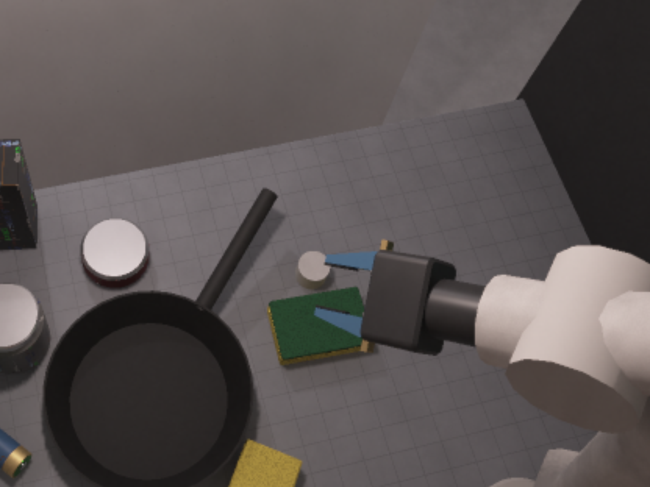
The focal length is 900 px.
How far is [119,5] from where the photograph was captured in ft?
4.32

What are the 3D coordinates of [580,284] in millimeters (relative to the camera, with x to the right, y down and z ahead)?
(168, 27, 626)

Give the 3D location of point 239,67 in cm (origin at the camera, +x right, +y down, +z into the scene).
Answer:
(-15.0, -31.1, 157.3)

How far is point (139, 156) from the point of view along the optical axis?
69.03 inches

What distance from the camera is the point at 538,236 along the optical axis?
124.0cm

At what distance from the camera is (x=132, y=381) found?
3.482 feet

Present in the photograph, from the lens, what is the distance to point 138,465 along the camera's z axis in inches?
40.33

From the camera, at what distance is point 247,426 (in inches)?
40.30

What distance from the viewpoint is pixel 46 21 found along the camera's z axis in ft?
4.25

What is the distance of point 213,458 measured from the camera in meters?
1.02

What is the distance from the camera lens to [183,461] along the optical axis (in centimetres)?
103.6
